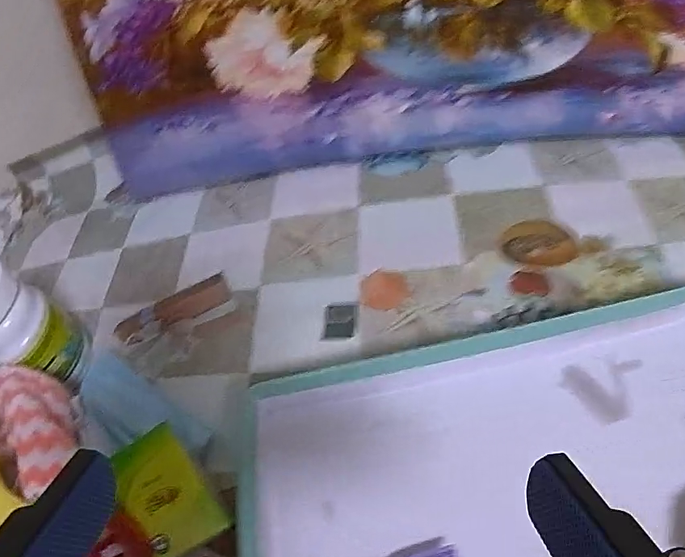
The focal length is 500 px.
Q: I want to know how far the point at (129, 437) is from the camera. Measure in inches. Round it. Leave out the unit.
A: 10
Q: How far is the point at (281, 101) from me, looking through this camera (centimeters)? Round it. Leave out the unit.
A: 36
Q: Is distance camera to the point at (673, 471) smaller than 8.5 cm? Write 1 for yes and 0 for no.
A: 0
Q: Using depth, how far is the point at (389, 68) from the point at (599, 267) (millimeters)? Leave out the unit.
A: 199
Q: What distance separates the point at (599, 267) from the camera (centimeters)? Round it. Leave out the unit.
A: 28
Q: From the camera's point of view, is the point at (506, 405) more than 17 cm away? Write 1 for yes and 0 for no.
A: 1
